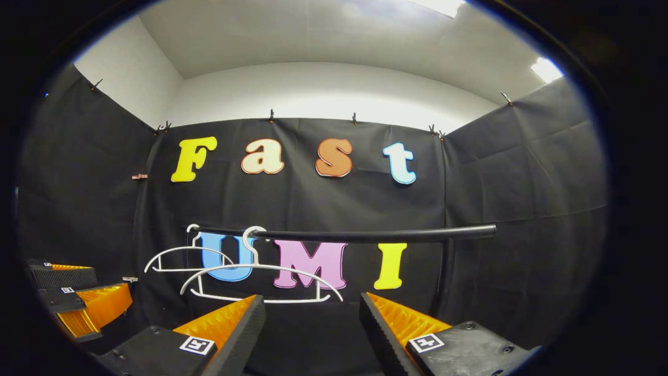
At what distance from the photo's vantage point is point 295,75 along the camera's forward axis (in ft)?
4.902

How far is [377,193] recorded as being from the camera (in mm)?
1074

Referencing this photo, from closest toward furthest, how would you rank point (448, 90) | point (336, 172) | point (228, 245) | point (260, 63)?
point (228, 245)
point (336, 172)
point (260, 63)
point (448, 90)

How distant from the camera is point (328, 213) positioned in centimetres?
99.8

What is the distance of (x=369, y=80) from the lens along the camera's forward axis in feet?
5.330

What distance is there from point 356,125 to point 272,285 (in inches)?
45.99

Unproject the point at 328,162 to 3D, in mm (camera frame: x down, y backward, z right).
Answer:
(-163, -1095, -31)

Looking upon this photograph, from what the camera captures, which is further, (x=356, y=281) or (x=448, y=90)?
(x=448, y=90)

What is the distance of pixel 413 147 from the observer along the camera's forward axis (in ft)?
4.097

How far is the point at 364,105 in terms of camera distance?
1.468 m

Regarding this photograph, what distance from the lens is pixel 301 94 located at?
1.408 m

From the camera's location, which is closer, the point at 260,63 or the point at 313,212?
the point at 313,212

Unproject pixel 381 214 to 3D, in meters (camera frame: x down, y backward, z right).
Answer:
(0.156, -1.037, 0.257)

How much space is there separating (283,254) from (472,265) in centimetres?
108.9

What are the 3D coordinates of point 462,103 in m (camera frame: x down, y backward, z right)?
(-1.171, -1.800, 1.553)

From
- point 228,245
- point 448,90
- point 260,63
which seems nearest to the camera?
point 228,245

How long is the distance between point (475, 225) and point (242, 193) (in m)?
1.298

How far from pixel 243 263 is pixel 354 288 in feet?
1.926

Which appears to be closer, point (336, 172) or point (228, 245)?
point (228, 245)

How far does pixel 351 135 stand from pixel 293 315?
47.47 inches

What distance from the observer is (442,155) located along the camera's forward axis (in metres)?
1.268

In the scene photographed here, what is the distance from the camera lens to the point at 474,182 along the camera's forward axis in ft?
3.277

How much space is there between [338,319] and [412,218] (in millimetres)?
744
